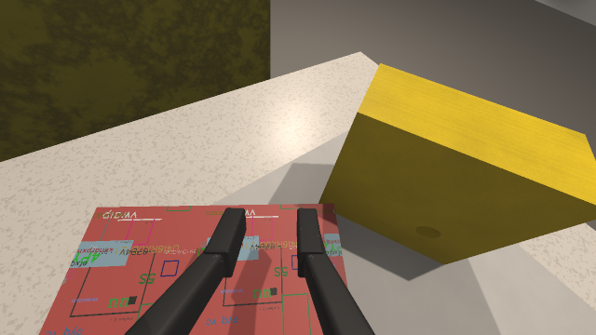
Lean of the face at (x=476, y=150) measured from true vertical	90°
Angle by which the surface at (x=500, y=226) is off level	90°
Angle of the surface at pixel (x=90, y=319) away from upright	90°
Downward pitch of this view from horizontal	56°
